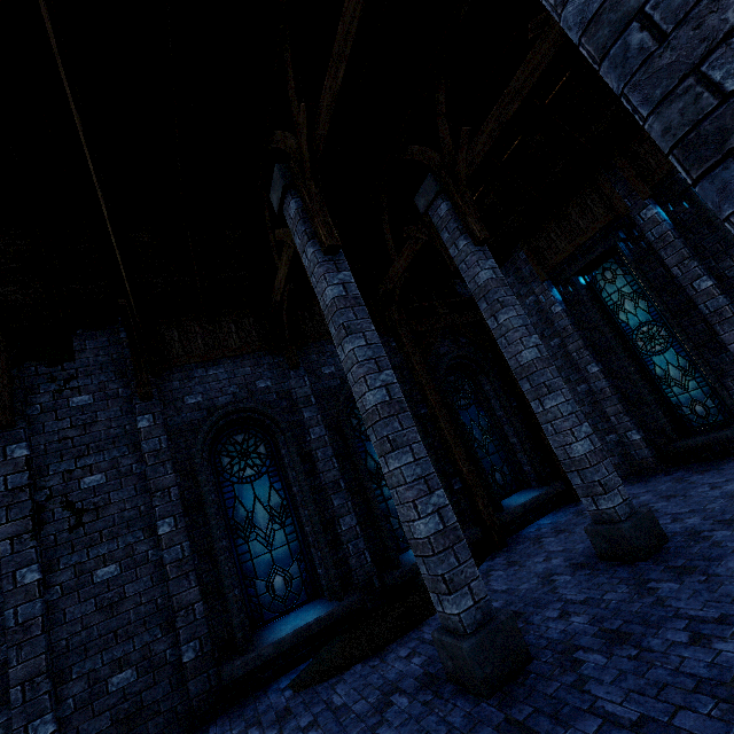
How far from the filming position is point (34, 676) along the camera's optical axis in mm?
5078

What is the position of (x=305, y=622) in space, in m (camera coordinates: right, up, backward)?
(-1.05, -4.36, -6.28)

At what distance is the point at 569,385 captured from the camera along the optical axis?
10750mm

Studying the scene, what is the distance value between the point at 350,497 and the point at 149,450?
3966 mm

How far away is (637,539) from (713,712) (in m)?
2.85

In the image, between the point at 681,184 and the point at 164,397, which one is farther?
the point at 681,184

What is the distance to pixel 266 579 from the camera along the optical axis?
6930mm

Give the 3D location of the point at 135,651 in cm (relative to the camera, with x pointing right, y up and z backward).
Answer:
(-352, -434, -559)

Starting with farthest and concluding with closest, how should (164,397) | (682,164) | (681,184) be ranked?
(681,184) → (164,397) → (682,164)

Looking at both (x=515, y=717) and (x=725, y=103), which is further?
(x=515, y=717)

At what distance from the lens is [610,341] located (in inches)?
378

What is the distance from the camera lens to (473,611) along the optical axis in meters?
3.97

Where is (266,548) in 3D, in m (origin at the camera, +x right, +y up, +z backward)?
(-1.95, -3.54, -7.14)

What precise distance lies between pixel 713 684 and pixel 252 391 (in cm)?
750

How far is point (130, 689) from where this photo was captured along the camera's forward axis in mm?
5398

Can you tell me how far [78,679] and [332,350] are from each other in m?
7.03

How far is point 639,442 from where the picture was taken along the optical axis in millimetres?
9336

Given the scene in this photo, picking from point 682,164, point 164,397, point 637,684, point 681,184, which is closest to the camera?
point 682,164

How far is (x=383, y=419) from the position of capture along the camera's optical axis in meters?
4.59

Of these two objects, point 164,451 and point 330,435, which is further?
point 330,435

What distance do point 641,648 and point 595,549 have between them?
2324mm

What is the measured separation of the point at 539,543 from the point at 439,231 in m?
6.64

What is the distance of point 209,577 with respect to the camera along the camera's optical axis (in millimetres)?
6301
